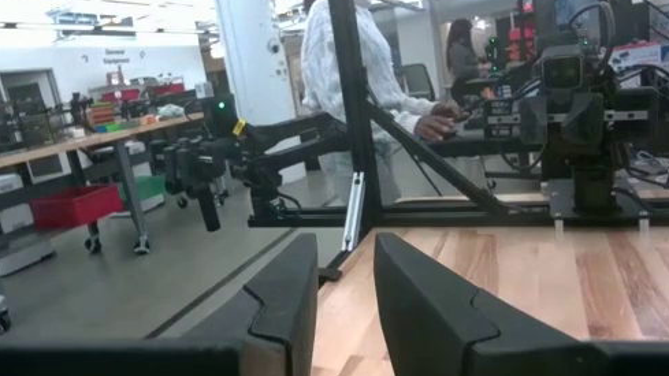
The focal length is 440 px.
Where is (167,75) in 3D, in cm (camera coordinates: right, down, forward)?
(-202.3, -135.7, 519.8)

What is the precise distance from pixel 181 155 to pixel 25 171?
2842 millimetres

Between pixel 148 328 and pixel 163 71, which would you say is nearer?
pixel 148 328

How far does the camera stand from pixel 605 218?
686mm

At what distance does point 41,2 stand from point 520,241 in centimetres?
545.7

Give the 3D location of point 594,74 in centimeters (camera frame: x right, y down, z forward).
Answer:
(32.4, -14.3, 57.1)

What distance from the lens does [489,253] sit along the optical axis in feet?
2.19

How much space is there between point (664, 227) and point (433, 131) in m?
0.72

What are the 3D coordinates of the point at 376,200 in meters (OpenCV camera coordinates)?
(0.077, 0.022, 0.841)

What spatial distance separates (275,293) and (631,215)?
746mm

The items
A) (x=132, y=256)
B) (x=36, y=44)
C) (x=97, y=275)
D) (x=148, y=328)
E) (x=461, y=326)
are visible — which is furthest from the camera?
(x=36, y=44)

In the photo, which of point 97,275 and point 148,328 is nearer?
point 148,328

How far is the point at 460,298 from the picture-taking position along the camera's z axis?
0.241 ft

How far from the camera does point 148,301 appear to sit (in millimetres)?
2626

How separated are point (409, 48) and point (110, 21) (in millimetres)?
3433

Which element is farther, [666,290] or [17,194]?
[17,194]

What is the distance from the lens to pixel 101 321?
2.45 meters

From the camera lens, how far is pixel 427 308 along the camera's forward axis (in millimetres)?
73

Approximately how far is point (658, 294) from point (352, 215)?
17.03 inches

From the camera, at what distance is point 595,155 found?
68.3cm

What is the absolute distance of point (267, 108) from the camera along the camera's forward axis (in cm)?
448.9

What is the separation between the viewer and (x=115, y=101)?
3.40 meters

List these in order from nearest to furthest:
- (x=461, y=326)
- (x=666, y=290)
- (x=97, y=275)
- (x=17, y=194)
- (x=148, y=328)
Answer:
(x=461, y=326) < (x=666, y=290) < (x=148, y=328) < (x=17, y=194) < (x=97, y=275)
